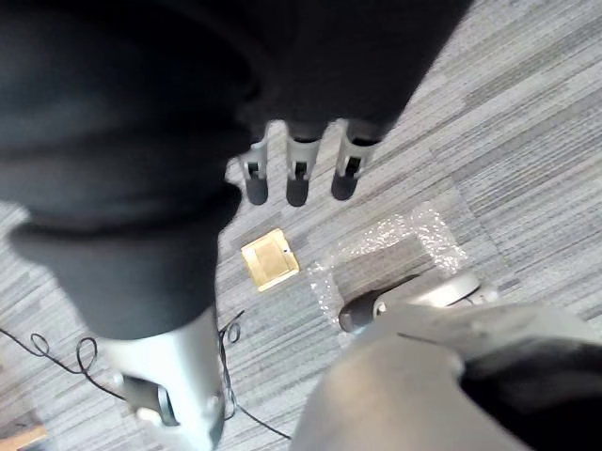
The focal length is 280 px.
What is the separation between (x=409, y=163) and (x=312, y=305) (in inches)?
15.09

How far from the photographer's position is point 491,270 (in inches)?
22.38

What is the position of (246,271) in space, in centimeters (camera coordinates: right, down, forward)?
(-11.3, 8.2, 66.8)

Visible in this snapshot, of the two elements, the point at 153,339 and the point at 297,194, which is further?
the point at 297,194

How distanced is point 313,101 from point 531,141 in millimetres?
728

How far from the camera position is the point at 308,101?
61 mm

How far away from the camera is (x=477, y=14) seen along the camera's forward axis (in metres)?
0.634

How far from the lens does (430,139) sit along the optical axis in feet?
2.061

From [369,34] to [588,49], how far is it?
2.879 ft

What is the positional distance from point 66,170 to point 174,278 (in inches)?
1.10

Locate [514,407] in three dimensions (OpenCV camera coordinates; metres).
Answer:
(0.085, 0.067, 0.109)

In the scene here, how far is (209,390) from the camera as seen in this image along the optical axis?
0.269 ft

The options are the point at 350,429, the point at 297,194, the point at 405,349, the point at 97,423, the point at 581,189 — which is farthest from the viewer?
the point at 97,423

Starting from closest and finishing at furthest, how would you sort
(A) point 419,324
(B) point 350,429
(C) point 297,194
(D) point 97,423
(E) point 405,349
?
(B) point 350,429, (E) point 405,349, (A) point 419,324, (C) point 297,194, (D) point 97,423

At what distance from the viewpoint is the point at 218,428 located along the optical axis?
0.295 ft

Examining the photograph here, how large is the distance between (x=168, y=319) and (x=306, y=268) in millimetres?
586

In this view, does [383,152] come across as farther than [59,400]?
No

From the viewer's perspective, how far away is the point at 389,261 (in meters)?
0.616

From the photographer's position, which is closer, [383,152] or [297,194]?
[297,194]

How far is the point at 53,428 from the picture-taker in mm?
754

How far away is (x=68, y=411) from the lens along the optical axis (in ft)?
2.452

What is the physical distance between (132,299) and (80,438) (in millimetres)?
997

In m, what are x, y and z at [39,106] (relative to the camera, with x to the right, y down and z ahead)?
(-0.035, -0.018, 0.038)
